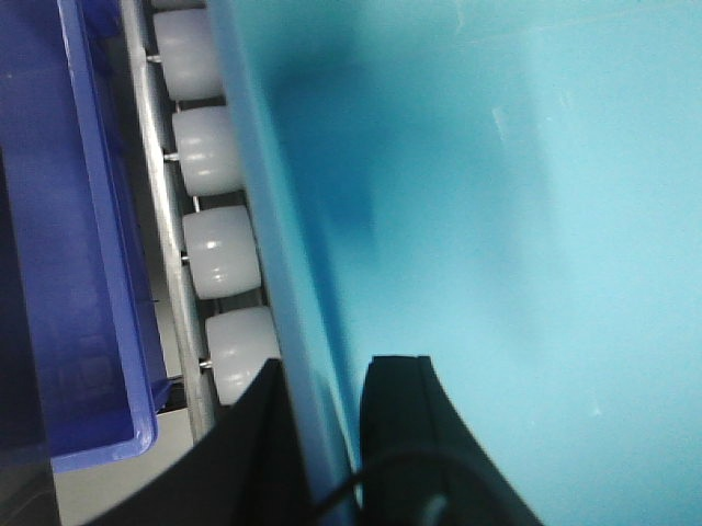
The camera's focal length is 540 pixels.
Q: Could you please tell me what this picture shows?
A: It shows a close-up view into a light blue bin, with dark gripper fingers at its edge and a row of white rollers and a dark blue bin to the left.
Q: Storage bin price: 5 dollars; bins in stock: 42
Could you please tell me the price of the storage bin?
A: The storage bin costs 5 dollars.
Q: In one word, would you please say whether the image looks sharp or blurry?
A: Blurry
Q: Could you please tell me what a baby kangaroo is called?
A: A joey
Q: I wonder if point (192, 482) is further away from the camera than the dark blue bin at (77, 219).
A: No.
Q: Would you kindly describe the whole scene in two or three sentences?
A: A light blue, smooth-surfaced container fills most of the right side, and it looks empty in the part that can be seen. To its left are white rollers along a metal rail, and beyond them is a dark blue container. Dark gripper fingers reach in from the bottom, on either side of the light blue container's wall.
